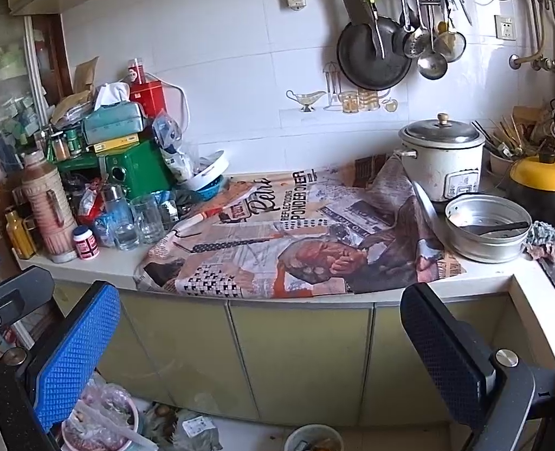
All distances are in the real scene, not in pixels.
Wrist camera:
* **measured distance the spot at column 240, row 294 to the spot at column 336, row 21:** 32.4in.
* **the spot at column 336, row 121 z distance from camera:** 40.6in.
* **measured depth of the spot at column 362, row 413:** 36.0in.
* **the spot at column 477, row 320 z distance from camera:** 25.9in.
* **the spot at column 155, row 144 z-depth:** 39.7in.
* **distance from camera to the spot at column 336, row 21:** 34.3in.
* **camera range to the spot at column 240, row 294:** 27.0in.
